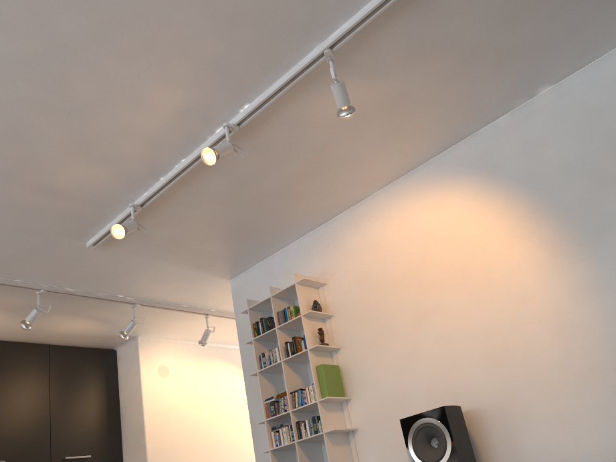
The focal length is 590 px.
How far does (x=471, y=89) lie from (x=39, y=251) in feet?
9.01

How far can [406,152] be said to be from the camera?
3495mm

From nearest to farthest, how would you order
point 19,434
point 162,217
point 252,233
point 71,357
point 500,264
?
point 500,264 < point 162,217 < point 252,233 < point 19,434 < point 71,357

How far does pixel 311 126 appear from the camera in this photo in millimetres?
3103

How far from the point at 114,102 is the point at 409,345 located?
205 centimetres

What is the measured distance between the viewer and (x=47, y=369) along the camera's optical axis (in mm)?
5052

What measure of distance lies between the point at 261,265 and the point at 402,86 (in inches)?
77.2

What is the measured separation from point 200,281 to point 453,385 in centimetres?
220

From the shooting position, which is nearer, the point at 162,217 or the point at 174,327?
the point at 162,217

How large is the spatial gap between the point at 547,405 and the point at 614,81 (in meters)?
1.63

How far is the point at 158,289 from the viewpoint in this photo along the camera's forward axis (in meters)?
4.58

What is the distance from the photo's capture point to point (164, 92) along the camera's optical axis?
2.69m

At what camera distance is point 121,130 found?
2.87 metres

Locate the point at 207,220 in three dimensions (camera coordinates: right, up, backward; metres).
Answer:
(-0.64, 0.07, -3.77)

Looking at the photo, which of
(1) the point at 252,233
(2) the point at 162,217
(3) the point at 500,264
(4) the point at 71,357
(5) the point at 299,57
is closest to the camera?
(5) the point at 299,57

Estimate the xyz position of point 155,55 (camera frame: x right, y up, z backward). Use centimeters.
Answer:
(-63, 72, -250)

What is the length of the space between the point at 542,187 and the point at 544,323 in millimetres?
710

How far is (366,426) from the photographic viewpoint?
11.5 ft

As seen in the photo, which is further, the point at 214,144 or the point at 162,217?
the point at 162,217

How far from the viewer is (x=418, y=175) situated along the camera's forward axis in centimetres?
365

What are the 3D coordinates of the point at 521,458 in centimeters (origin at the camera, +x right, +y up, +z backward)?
(105, -112, -283)

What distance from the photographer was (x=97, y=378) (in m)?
5.35

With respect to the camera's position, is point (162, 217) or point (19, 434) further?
point (19, 434)
